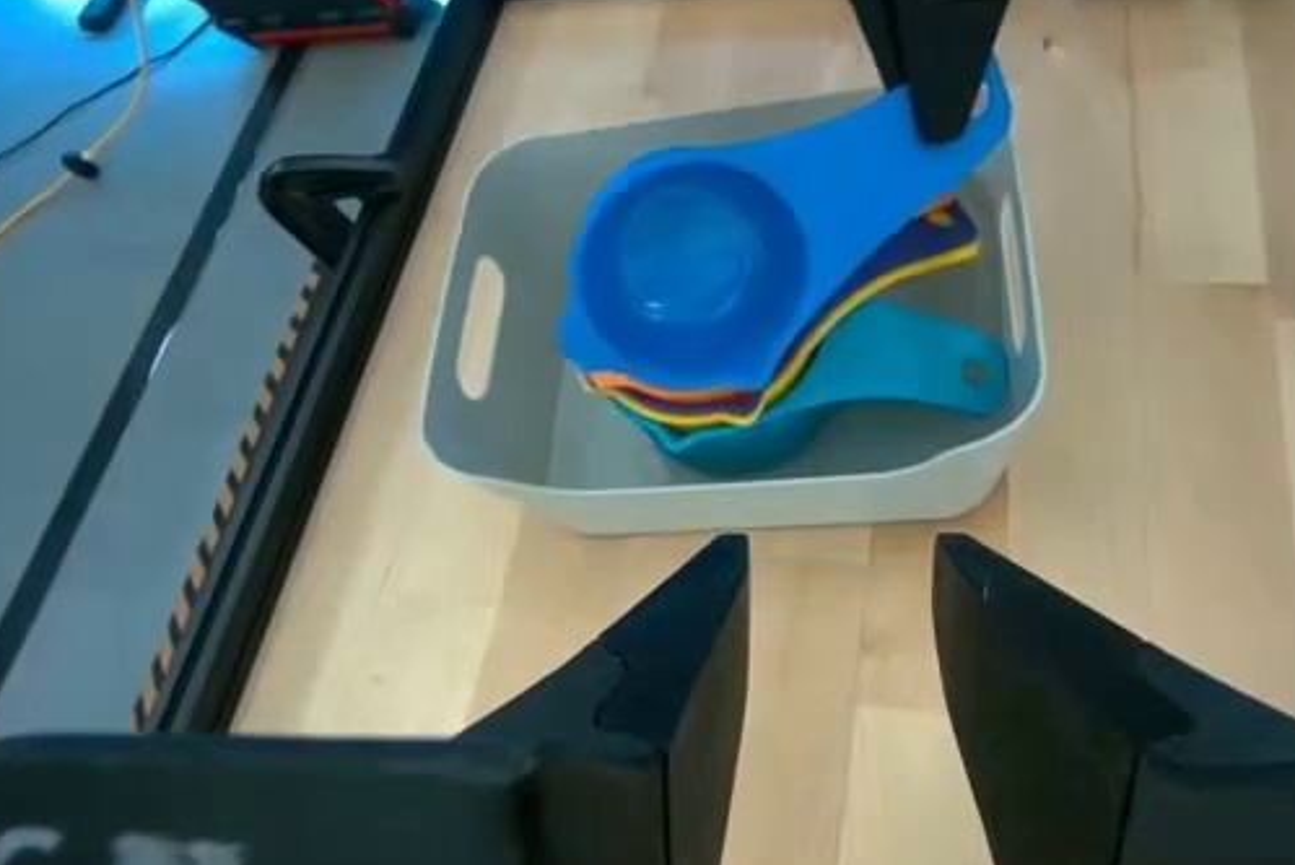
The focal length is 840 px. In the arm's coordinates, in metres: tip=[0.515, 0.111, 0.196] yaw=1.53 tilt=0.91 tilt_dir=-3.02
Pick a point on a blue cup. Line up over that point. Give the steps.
Blue cup: pixel (704, 253)
Going straight down, the gripper lands at: (911, 780)
Error right in the image ≈ -0.050 m
Error up in the image ≈ 0.150 m
Image right, in the arm's axes = (cos(yaw), sin(yaw)) = (cos(1.53), sin(1.53)) = (0.041, 0.999)
Image up, in the arm's axes = (-sin(yaw), cos(yaw)) = (-0.999, 0.041)
Move = error right × image right + error up × image up = -0.050 × (0.041, 0.999) + 0.150 × (-0.999, 0.041) = (-0.152, -0.044) m
Goal = tip + move = (0.515, 0.111) + (-0.152, -0.044) = (0.363, 0.067) m
Distance to move = √((-0.152)² + (-0.044)²) = 0.158 m
Lined up before the move (within 0.02 m)? 0.158 ≥ 0.02, so no
